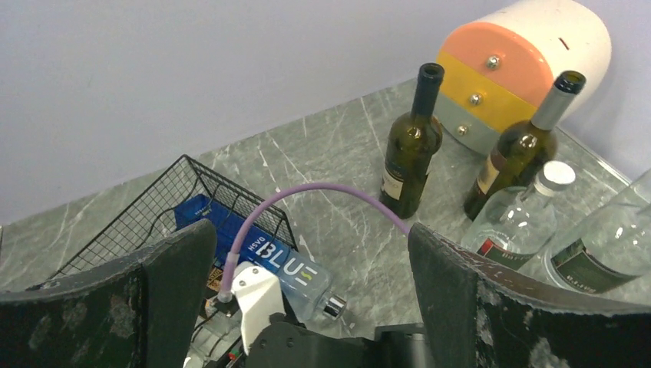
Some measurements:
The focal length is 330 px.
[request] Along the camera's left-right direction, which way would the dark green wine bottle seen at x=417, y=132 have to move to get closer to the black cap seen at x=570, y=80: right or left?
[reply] right
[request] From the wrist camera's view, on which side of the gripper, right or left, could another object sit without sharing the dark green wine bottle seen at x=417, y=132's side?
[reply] left
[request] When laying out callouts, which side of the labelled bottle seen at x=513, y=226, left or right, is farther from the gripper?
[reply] right
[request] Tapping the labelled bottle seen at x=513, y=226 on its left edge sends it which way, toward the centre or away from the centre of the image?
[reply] away from the centre
